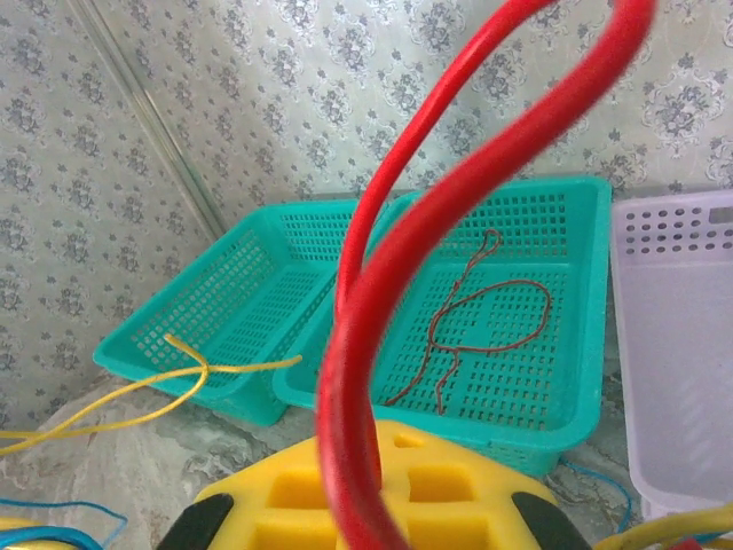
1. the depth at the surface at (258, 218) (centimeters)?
72.8 centimeters from the camera.
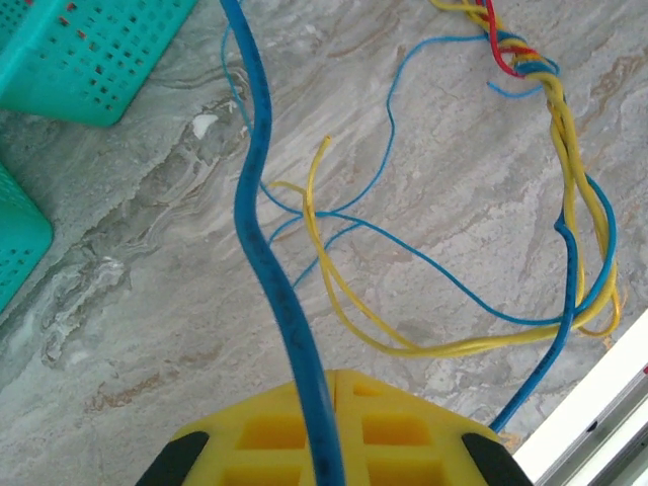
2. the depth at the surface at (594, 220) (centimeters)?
20.5 centimeters from the camera.
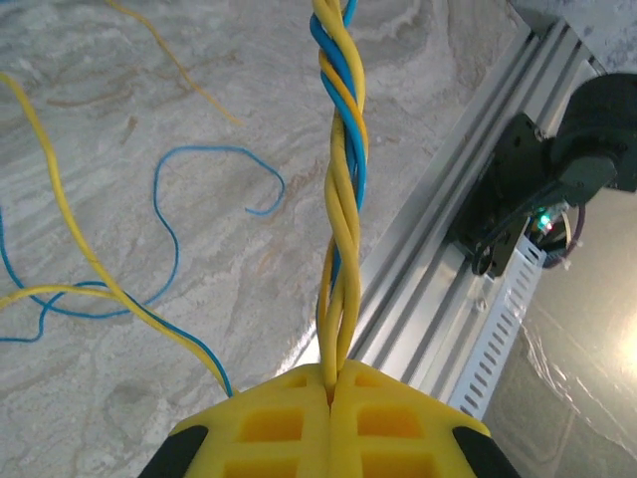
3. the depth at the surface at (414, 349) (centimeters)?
32.9 centimeters from the camera.
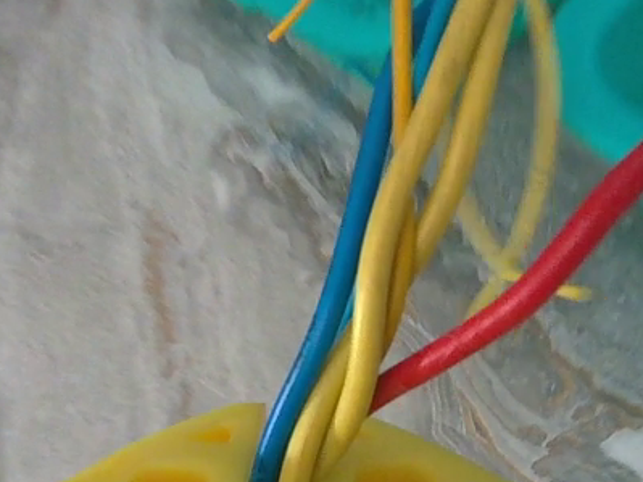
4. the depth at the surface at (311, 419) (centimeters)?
6.8 centimeters from the camera.
